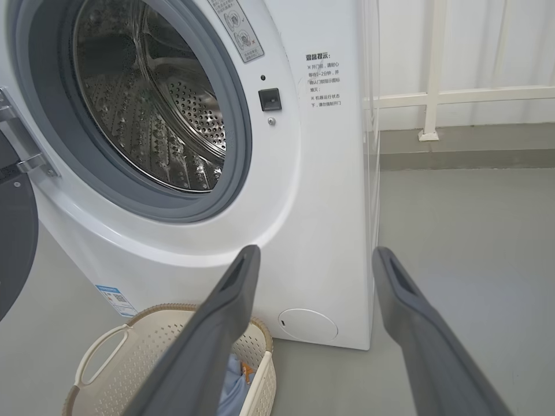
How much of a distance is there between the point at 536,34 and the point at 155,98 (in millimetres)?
1149

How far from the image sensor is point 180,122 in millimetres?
720

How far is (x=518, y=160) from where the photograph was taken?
860 mm

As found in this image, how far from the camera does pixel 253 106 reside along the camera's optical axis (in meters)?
0.303

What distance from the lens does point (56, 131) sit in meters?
0.418

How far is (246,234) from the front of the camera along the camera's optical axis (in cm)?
41.9

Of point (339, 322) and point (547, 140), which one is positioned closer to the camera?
point (339, 322)

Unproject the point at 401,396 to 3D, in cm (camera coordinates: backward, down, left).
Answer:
(-42.5, 30.1, -19.7)

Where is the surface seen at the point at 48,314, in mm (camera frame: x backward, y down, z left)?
(-786, 281, 603)

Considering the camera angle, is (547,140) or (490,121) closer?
(547,140)

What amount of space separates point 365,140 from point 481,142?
0.927 m

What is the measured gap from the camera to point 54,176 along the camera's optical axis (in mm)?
478

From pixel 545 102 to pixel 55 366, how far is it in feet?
5.506

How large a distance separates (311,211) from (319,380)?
329 millimetres

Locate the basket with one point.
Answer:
(111, 346)

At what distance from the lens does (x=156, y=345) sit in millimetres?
544

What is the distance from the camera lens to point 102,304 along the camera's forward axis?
770 mm

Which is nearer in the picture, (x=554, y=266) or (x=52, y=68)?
(x=52, y=68)

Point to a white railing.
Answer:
(515, 93)
